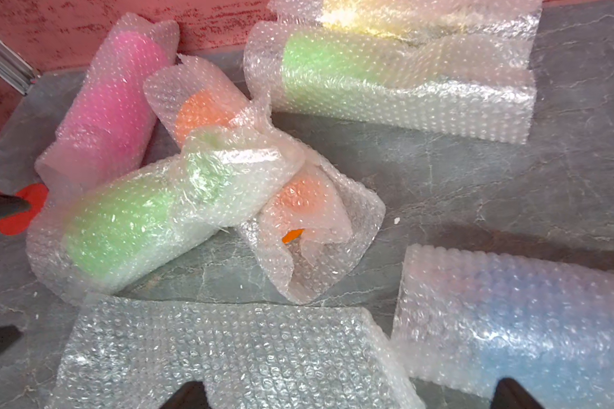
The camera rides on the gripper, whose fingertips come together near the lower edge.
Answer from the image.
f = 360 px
1. How big is the gap between the gripper tips and the blue sleeve at (610, 330), in centimeters? Number only.
19.2
